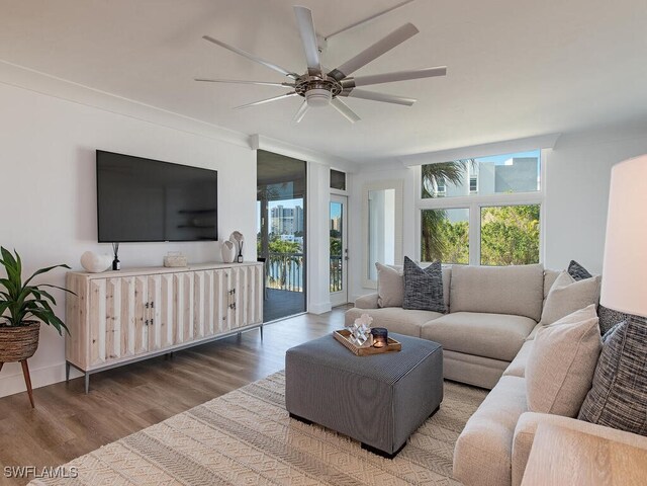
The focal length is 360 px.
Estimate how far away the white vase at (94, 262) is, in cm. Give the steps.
Endpoints: (79, 261), (112, 261)
Real span ≈ 27.0 cm
Span in pixels = 112 − 79 = 33 px
Depth = focal length × real span ÷ span in pixels = 360 × 27.0 ÷ 33 = 294.5 cm
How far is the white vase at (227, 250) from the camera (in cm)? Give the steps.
Endpoints: (228, 240), (228, 263)
Real span ≈ 26.5 cm
Span in pixels = 263 − 240 = 23 px
Depth = focal length × real span ÷ span in pixels = 360 × 26.5 ÷ 23 = 414.8 cm
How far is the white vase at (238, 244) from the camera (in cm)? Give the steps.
Endpoints: (234, 230), (243, 261)
Real span ≈ 37.6 cm
Span in pixels = √((243 − 234)² + (261 − 230)²) = 32 px
Depth = focal length × real span ÷ span in pixels = 360 × 37.6 ÷ 32 = 423.0 cm
